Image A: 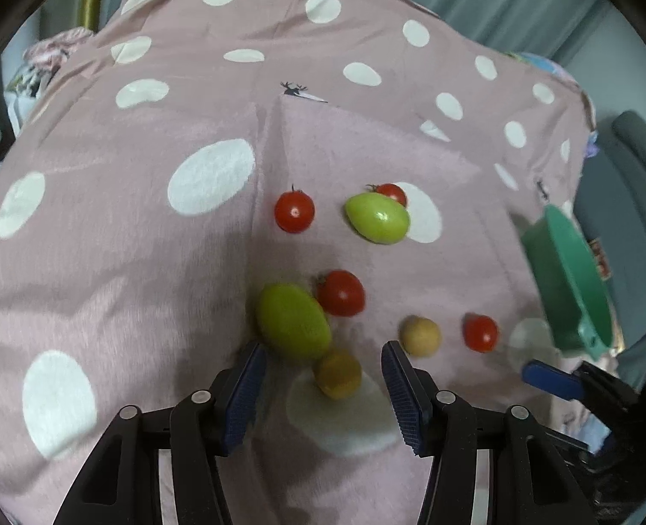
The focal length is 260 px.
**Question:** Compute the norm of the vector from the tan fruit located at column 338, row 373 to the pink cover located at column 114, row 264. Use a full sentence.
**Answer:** As the crow flies, the tan fruit located at column 338, row 373 to the pink cover located at column 114, row 264 is 5.8 in.

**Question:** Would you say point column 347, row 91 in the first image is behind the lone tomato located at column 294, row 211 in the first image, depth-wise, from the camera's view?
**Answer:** Yes.

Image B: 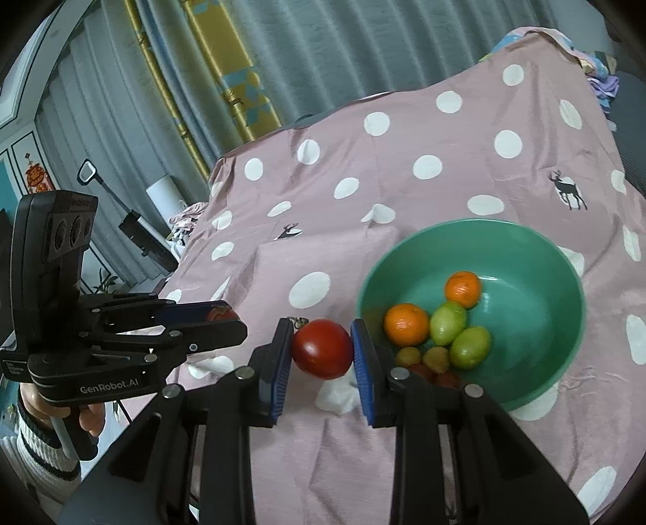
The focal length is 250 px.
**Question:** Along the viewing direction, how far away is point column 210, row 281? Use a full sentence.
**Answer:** Point column 210, row 281 is at a depth of 19.8 in.

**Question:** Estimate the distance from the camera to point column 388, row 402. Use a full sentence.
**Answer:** The camera is separated from point column 388, row 402 by 2.7 in.

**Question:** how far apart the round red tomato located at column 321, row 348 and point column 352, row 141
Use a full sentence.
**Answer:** The round red tomato located at column 321, row 348 and point column 352, row 141 sit about 23.6 in from each other.

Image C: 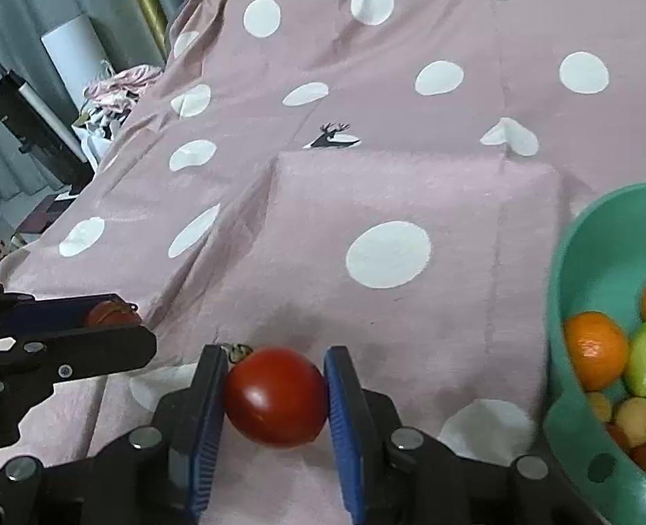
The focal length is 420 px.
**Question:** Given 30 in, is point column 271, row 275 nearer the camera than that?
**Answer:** Yes.

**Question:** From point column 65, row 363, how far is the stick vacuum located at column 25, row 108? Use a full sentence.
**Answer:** The vector from point column 65, row 363 to the stick vacuum located at column 25, row 108 has a length of 56.5 in.

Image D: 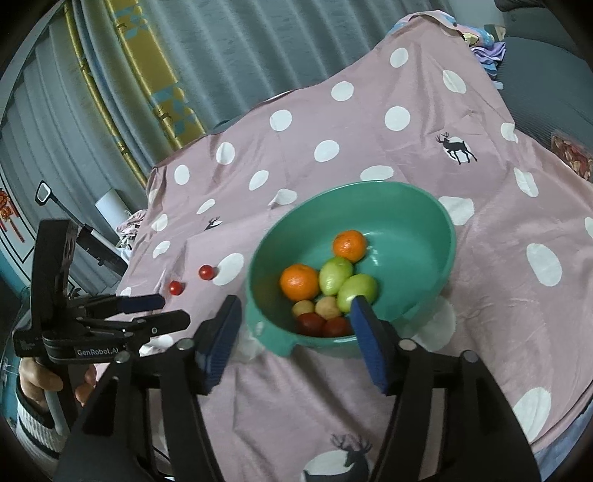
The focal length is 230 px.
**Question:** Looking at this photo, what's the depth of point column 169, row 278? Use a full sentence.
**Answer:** Point column 169, row 278 sits 16.0 in from the camera.

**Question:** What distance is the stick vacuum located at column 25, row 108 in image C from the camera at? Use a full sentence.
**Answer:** The stick vacuum located at column 25, row 108 in image C has a depth from the camera of 42.6 in.

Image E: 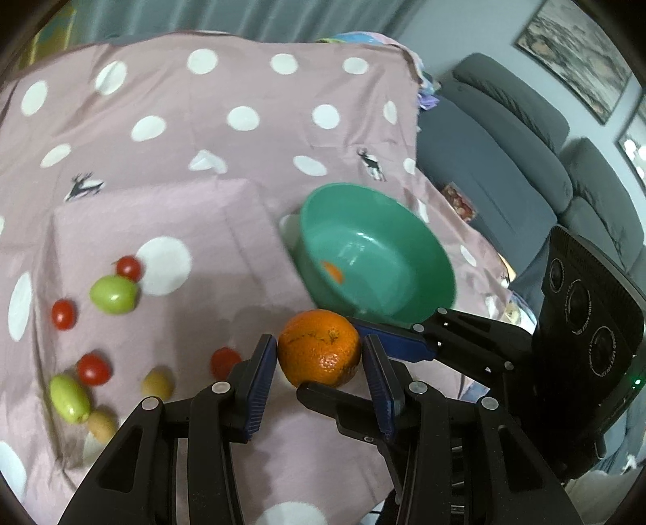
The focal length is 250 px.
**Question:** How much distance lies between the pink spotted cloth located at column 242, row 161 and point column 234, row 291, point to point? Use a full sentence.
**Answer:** In the real scene, the pink spotted cloth located at column 242, row 161 and point column 234, row 291 are separated by 9.8 in, point to point.

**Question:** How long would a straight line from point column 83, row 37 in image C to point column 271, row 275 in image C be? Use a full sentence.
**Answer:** In the real scene, point column 83, row 37 in image C and point column 271, row 275 in image C are separated by 43.8 in, point to point.

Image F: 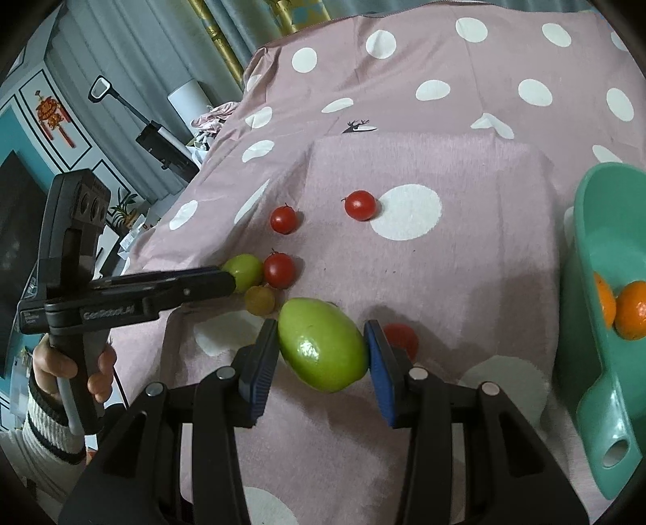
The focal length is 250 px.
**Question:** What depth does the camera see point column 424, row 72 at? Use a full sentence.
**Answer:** Point column 424, row 72 is at a depth of 13.5 in.

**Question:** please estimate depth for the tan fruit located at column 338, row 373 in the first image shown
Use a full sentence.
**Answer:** The estimated depth of the tan fruit located at column 338, row 373 in the first image shown from the camera is 5.0 in.

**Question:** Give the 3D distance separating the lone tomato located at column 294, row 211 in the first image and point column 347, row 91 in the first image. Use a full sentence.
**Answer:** The segment joining the lone tomato located at column 294, row 211 in the first image and point column 347, row 91 in the first image has a length of 11.1 in.

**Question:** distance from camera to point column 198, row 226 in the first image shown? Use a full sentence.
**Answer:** The depth at point column 198, row 226 in the first image shown is 5.7 in.

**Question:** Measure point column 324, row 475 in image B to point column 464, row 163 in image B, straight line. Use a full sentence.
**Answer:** The vector from point column 324, row 475 in image B to point column 464, row 163 in image B has a length of 22.4 in.

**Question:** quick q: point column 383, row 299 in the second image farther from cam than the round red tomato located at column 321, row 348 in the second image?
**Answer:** Yes.

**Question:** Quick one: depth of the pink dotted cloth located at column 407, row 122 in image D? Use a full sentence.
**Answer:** Measured from the camera, the pink dotted cloth located at column 407, row 122 in image D is 17.0 in away.

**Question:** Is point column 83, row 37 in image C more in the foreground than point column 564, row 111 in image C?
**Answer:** No.

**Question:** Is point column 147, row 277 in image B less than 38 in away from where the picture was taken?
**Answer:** No.

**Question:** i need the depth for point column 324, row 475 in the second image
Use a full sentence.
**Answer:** Point column 324, row 475 in the second image is at a depth of 5.9 in.

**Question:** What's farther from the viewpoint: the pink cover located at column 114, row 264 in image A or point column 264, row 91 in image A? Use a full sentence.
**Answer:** Between the pink cover located at column 114, row 264 in image A and point column 264, row 91 in image A, the one lying at greater depth is point column 264, row 91 in image A.

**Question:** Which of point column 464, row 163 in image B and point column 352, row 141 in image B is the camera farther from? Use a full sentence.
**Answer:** Of point column 464, row 163 in image B and point column 352, row 141 in image B, the one with the larger depth is point column 352, row 141 in image B.

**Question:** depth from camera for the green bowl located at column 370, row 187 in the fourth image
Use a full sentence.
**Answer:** Along the camera's viewing axis, the green bowl located at column 370, row 187 in the fourth image is 10.3 in out.

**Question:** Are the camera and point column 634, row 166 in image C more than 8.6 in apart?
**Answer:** Yes.

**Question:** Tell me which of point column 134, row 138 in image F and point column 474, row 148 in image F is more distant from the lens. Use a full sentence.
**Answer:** Of the two, point column 134, row 138 in image F and point column 474, row 148 in image F, the farther is point column 134, row 138 in image F.

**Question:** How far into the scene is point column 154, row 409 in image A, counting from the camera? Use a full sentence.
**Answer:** Seen from the camera, point column 154, row 409 in image A lies at a depth of 3.7 in.

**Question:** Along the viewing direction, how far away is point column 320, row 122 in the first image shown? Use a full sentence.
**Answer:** Point column 320, row 122 in the first image shown lies at roughly 9.1 in from the camera.

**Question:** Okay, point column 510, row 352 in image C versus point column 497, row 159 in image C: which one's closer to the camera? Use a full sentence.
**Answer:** Measured from the camera, the closer of point column 510, row 352 in image C and point column 497, row 159 in image C is point column 510, row 352 in image C.

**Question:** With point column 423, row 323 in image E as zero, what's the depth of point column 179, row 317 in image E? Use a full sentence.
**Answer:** The difference in camera distance, point column 179, row 317 in image E minus point column 423, row 323 in image E, is 2.6 in.

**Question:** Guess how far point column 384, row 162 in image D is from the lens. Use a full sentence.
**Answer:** The camera is separated from point column 384, row 162 in image D by 17.0 in.

